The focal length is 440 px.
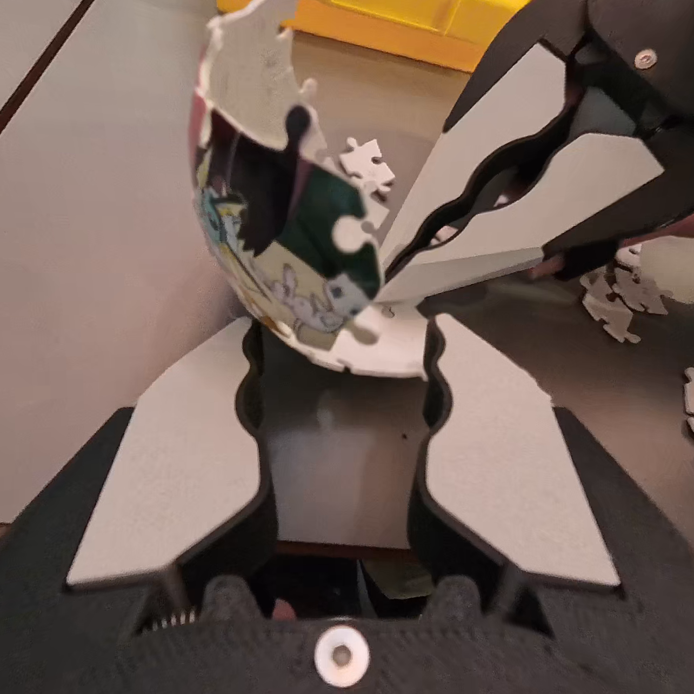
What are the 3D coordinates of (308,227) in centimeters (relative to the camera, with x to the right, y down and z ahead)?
(-0.7, -2.1, 7.7)

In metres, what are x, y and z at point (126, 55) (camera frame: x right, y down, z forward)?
(-0.109, -0.144, 0.217)

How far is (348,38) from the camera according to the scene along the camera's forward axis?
28.2 cm

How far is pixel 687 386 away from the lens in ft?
0.694

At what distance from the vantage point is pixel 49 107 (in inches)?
7.28

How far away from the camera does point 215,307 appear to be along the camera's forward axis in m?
0.160

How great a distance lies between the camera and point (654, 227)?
5.50 inches

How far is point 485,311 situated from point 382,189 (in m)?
0.078

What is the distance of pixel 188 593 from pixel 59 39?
28.2 cm

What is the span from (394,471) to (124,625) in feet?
0.341

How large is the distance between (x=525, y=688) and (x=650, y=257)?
28.7 centimetres

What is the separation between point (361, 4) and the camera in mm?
251

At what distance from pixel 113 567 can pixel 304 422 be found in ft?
0.291

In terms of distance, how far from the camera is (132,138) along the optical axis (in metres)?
0.190

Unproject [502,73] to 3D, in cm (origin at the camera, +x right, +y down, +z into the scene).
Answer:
(5.4, -9.6, 15.5)

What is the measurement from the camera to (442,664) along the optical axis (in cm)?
4.8

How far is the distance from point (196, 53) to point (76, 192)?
0.119 m

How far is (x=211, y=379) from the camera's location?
0.098 m
